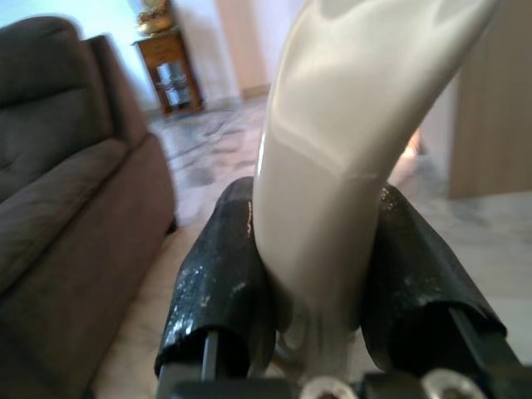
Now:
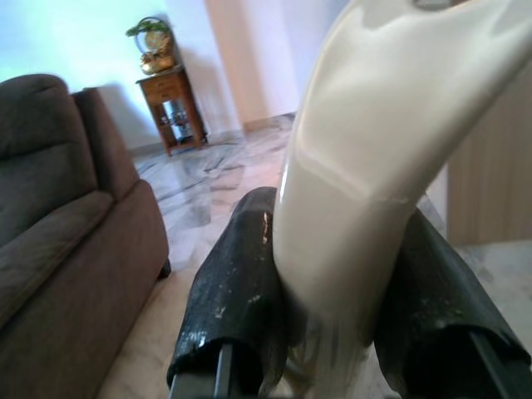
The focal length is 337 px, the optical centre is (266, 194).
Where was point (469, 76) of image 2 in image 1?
moved
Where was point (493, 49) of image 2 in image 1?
moved
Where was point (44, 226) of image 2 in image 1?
[65, 168]
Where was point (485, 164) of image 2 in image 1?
[490, 117]
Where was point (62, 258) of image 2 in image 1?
[86, 198]
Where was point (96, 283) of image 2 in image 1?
[116, 225]
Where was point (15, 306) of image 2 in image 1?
[46, 239]
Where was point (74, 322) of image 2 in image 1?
[99, 260]
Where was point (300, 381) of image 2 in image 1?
on the gripper
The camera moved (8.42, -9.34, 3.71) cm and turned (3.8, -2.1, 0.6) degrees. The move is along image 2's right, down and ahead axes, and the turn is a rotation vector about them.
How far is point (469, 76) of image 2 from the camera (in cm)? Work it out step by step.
In image 1: it moved, so can't triangulate
Depth by eye ≈ 6.7 cm
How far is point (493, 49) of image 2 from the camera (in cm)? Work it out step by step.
In image 1: it moved, so can't triangulate
Depth by eye ≈ 6.4 cm
